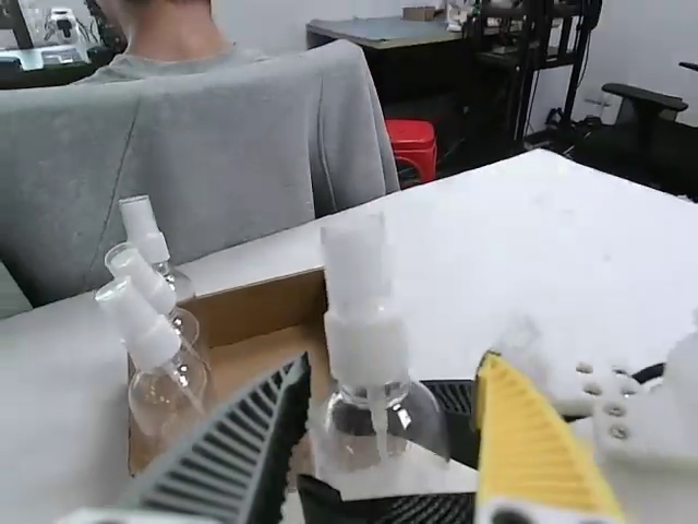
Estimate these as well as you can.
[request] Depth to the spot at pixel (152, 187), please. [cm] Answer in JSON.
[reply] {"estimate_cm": 51.8}
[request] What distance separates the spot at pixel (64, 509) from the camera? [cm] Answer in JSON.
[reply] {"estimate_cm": 32.2}
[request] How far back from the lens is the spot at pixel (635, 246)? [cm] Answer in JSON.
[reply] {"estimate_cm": 54.1}
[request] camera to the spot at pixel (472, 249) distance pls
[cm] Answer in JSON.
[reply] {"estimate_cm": 56.8}
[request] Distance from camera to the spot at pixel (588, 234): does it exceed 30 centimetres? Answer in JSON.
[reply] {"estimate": true}
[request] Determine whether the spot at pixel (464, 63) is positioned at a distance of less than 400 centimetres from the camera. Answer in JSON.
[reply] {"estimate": true}
